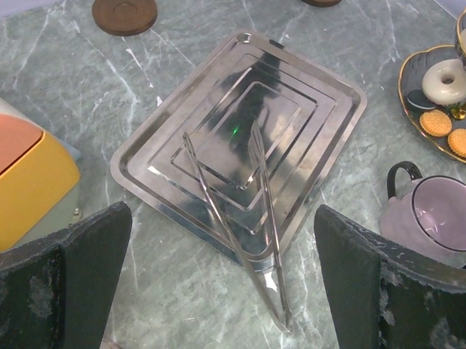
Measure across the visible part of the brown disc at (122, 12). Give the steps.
True span ≈ 11.0 cm
Edges: (92, 12), (157, 12)
Span in the image = 157 - 92 = 65 px
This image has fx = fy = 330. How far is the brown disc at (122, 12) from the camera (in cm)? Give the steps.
Depth = focal length · true span / span in the image = 330 · 11.0 / 65 = 55.8 cm
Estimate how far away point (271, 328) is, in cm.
37.4
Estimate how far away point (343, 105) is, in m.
0.522
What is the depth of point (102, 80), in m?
0.507
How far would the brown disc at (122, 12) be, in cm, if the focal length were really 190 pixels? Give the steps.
Depth = focal length · true span / span in the image = 190 · 11.0 / 65 = 32.2 cm
